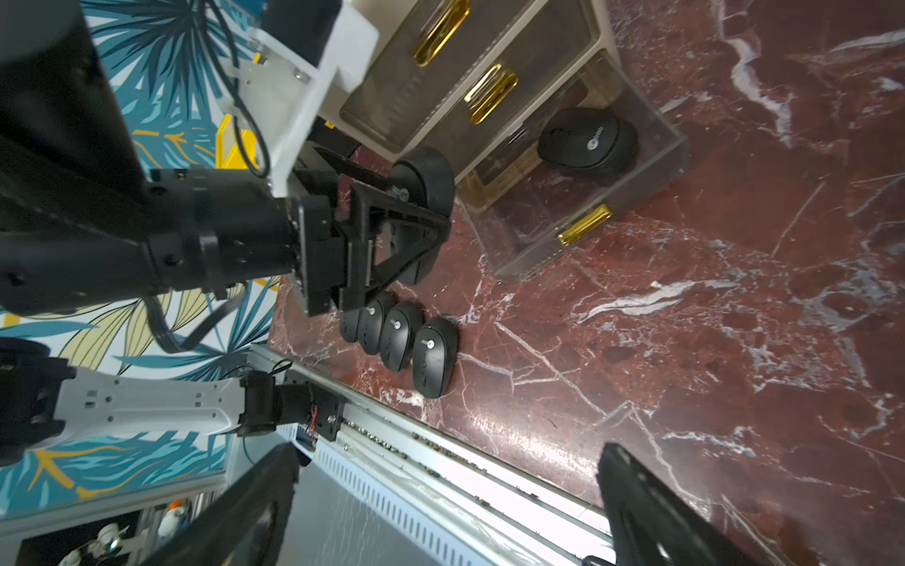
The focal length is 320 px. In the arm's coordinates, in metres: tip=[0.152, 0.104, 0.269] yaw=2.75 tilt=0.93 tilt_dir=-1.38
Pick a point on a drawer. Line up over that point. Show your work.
Drawer: at (448, 32)
Where the gripper would land: (611, 401)
Error right in the image ≈ -0.041 m
Error up in the image ≈ 0.240 m
Image right, in the arm's axes = (cos(yaw), sin(yaw)) = (cos(2.75), sin(2.75)) = (-0.924, 0.382)
Image up, in the arm's axes = (-sin(yaw), cos(yaw)) = (-0.382, -0.924)
Move = error right × image right + error up × image up = -0.041 × (-0.924, 0.382) + 0.240 × (-0.382, -0.924) = (-0.054, -0.237) m
Target = tip + move = (0.152, 0.104) + (-0.054, -0.237) = (0.098, -0.133) m
Distance to move = √((-0.054)² + (-0.237)²) = 0.243 m
Lined up before the move (within 0.02 m)? 0.243 ≥ 0.02, so no
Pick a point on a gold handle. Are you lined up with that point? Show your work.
Gold handle: at (598, 215)
Where the gripper would land: (611, 401)
Error right in the image ≈ 0.018 m (measured in the arm's xy plane; from this camera angle, the point appears left of the landing spot)
Error up in the image ≈ 0.150 m
Image right, in the arm's axes = (cos(yaw), sin(yaw)) = (cos(2.75), sin(2.75)) = (-0.924, 0.382)
Image up, in the arm's axes = (-sin(yaw), cos(yaw)) = (-0.382, -0.924)
Move = error right × image right + error up × image up = 0.018 × (-0.924, 0.382) + 0.150 × (-0.382, -0.924) = (-0.074, -0.132) m
Target = tip + move = (0.152, 0.104) + (-0.074, -0.132) = (0.078, -0.028) m
Distance to move = √((-0.074)² + (-0.132)²) = 0.151 m
Lined up (within 0.02 m)? 0.151 ≥ 0.02, so no
